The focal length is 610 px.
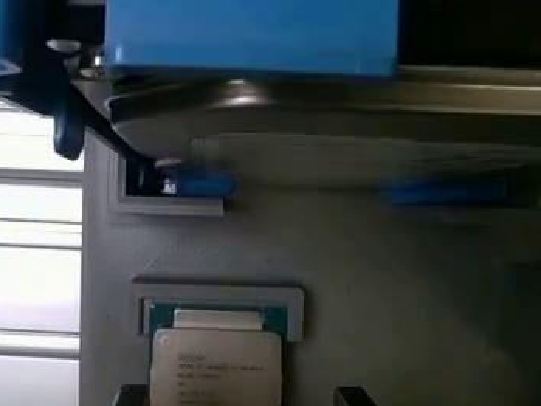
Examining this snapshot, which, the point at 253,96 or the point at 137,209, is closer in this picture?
the point at 253,96

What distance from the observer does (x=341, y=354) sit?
0.685 ft

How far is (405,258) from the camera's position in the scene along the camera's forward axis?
0.211m

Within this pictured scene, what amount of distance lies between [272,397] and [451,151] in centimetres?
11.7

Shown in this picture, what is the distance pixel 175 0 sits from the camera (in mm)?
52

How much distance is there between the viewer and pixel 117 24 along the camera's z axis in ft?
0.168

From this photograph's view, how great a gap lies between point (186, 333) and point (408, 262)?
7.8cm

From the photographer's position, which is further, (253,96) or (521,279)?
(521,279)

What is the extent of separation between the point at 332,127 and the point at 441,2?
0.021 metres

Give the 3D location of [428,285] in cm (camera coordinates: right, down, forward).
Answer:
(5.2, 2.8, 21.1)

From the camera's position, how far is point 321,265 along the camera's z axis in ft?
0.681

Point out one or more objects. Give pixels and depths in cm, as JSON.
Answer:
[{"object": "cpu", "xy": [214, 380], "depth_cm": 19.0}]

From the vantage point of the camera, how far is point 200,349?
7.47 inches

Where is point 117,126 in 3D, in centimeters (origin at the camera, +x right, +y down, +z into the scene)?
(-2.0, -1.0, 7.7)

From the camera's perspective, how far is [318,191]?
0.208 meters

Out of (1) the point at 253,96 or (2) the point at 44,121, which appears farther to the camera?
(2) the point at 44,121

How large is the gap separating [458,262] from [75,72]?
0.174 m

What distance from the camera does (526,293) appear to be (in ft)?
0.644
